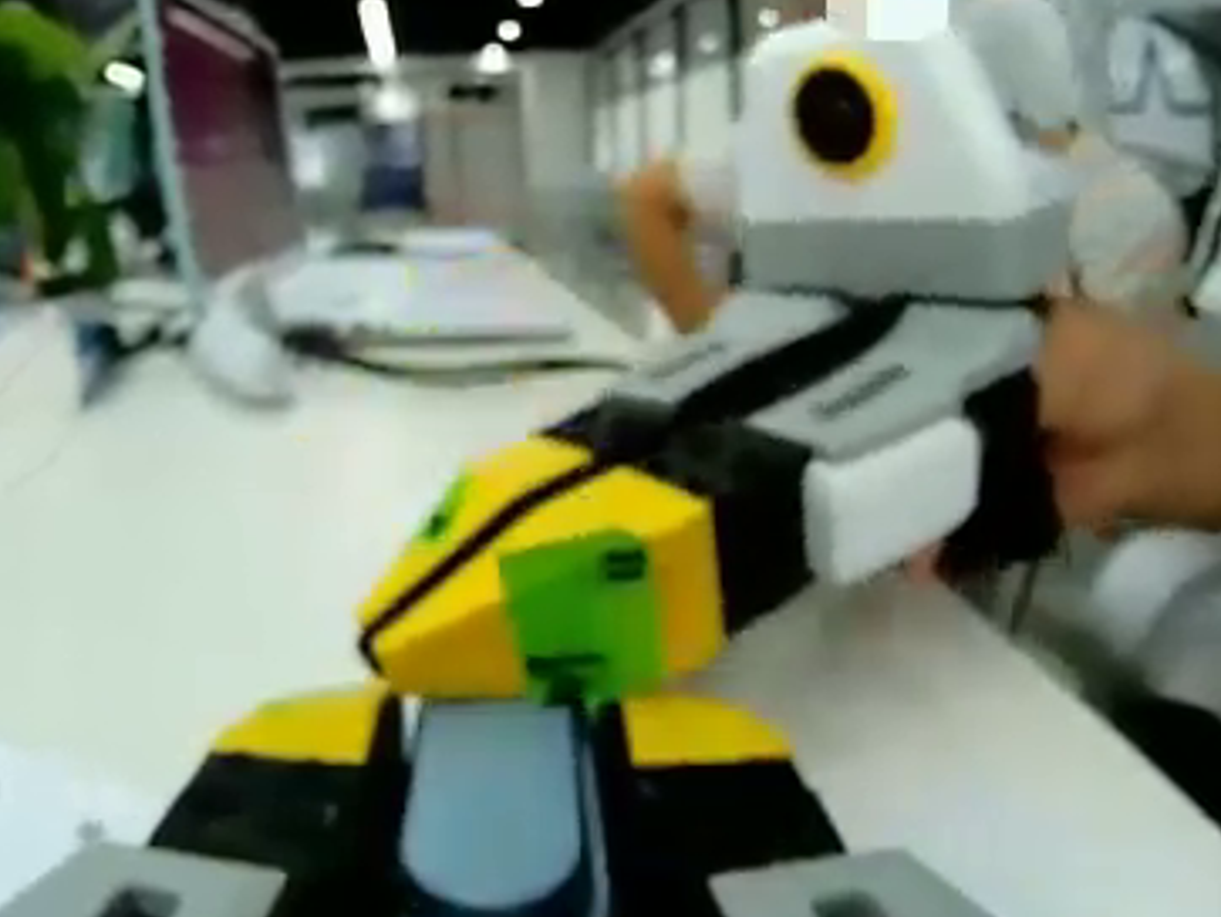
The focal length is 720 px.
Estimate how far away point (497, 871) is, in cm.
6.4
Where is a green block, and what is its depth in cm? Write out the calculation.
Location: (581, 611)
Opposite edges: (516, 637), (654, 606)
Apparent size = sqrt((654 - 516)**2 + (637 - 606)**2) = 141 px
Real size ~ 1.9 cm
Distance from the camera = focal length * real size / apparent size = 720 * 1.9 / 141 = 9.7 cm
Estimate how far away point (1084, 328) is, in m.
0.133
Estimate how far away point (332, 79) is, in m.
5.852
